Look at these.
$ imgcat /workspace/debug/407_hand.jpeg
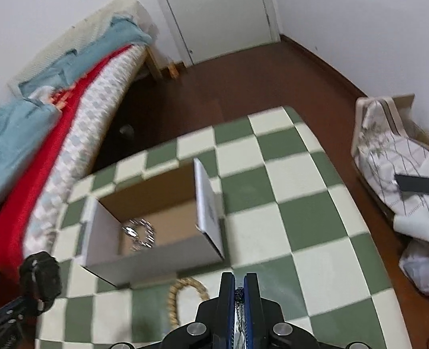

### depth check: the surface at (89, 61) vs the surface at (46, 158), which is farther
The surface at (89, 61).

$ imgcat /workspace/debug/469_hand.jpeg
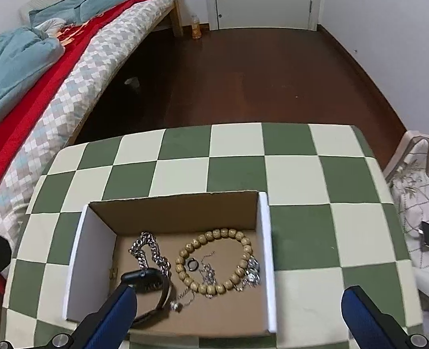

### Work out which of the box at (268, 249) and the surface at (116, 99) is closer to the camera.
The box at (268, 249).

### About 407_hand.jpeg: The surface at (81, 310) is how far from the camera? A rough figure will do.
Roughly 12 inches.

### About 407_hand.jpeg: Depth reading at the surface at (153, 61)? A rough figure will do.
Roughly 81 inches.

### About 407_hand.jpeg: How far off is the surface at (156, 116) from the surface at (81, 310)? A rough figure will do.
Roughly 58 inches.

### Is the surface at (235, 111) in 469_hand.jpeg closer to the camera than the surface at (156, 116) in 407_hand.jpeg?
Yes.

